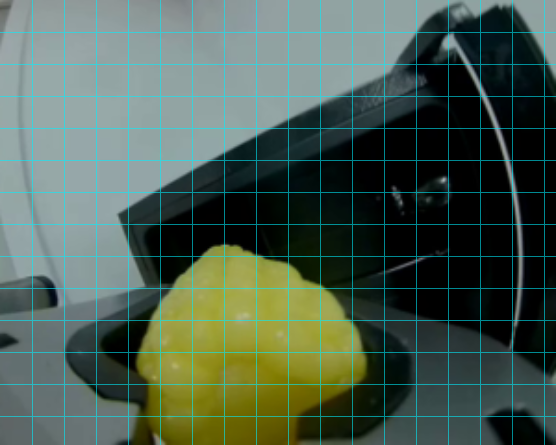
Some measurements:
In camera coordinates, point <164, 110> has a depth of 629 mm.
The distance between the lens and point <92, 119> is 442 mm.
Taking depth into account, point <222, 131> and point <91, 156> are 536 mm apart.
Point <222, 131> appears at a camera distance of 811 mm.
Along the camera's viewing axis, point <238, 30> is 712 mm out.
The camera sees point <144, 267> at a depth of 217 mm.
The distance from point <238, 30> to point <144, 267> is 1097 mm.
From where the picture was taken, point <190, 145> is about 692 mm away.
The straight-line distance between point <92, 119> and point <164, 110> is 273 mm.
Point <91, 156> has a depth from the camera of 443 mm.
